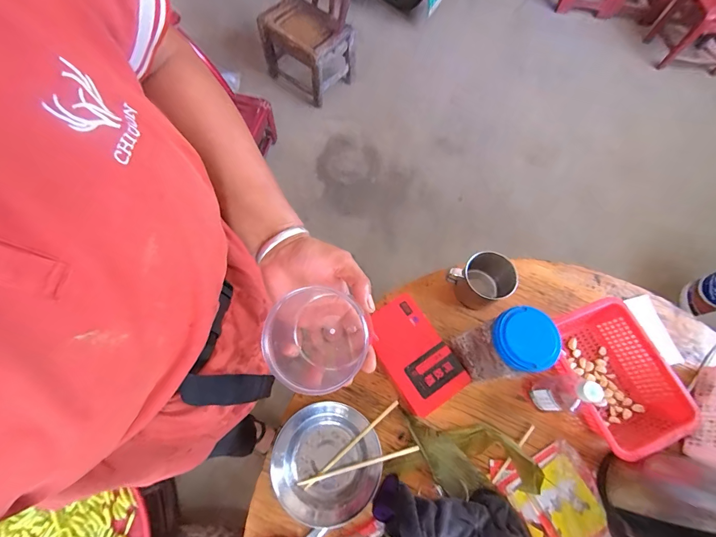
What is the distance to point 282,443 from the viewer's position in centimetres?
59.7

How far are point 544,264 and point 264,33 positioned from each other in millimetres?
1599

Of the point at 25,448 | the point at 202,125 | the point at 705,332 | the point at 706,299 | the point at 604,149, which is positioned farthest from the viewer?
the point at 604,149

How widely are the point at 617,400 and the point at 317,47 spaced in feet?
5.37

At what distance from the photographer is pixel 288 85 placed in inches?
66.27

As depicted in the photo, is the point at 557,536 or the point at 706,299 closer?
the point at 557,536

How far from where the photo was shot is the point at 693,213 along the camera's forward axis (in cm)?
140.9

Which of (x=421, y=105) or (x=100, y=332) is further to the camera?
(x=421, y=105)

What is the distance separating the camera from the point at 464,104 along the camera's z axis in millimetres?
1898

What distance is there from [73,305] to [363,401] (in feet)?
1.82

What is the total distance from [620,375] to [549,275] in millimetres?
239

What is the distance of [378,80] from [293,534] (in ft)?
6.84

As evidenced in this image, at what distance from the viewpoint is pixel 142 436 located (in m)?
0.31

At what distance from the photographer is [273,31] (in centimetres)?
151.7

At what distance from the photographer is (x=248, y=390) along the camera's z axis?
402 millimetres

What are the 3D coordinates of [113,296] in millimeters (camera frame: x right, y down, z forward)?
(-148, 17, 204)

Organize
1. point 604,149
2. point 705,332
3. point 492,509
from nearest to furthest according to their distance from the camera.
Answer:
point 492,509 → point 705,332 → point 604,149

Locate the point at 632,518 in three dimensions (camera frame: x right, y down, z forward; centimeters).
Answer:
(43.5, 39.5, 53.5)

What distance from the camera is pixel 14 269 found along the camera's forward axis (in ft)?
0.51

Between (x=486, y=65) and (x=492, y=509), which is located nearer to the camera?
(x=492, y=509)

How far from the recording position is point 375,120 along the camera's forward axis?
1747 millimetres

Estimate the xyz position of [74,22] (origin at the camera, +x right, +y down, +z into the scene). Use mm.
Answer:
(-155, -135, 184)

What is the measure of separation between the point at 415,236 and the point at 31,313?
1.48 m
